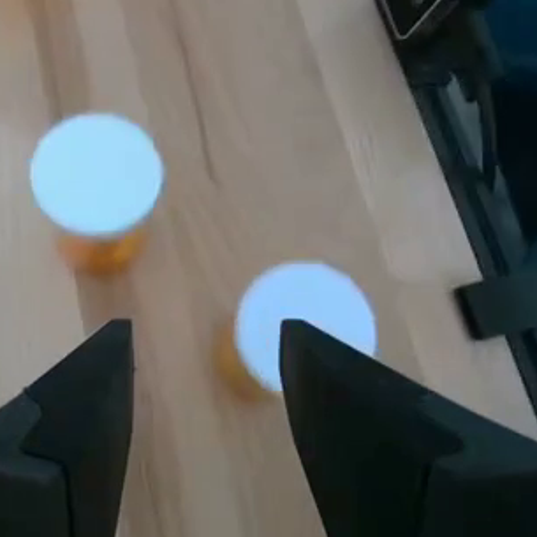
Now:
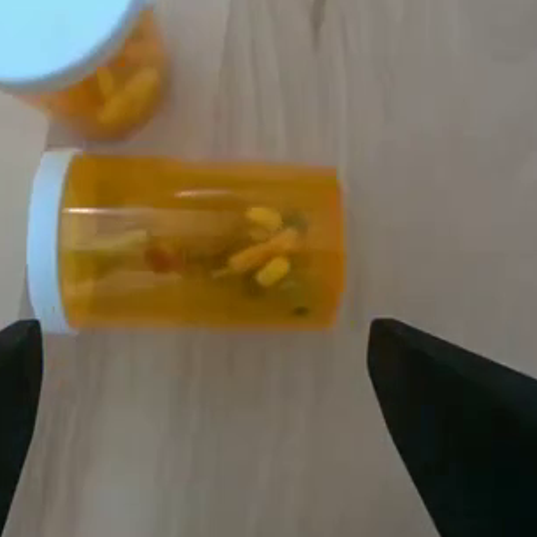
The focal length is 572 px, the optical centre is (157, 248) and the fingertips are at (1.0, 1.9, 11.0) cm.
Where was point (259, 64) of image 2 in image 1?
[193, 216]
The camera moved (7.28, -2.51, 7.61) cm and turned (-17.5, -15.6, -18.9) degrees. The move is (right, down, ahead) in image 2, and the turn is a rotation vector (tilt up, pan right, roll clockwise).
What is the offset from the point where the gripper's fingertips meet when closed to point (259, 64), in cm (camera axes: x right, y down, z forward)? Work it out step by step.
In image 1: (193, 216)
Lens distortion: small
Corrected for the turn = (193, 216) rotated by (17.5, 15.6, 18.9) degrees = (403, 70)
Parallax in x = 403 - 259 = 144 px
Pixels from centre = 403 - 157 = 246 px
Depth = (focal length × move right - pixels from centre × move ahead) / parallax = (572 × 7.28 - 246 × 7.61) / 144 = (4164.16 - 1872.06) / 144 = 2292.1 / 144 = 15.9 cm
Right of the camera = (x - centre x) × depth / focal length = (259 - 157) × 15.9 / 572 = 2.8 cm
Down from the camera = (y - centre y) × depth / focal length = (64 - 248) × 15.9 / 572 = -5.1 cm
Offset = (right, down, depth) - fingertips = (2.8, -5.1, 15.9) - (1.0, 1.9, 11.0) = (1.8, -7.0, 4.9) cm
Between the fingers? no
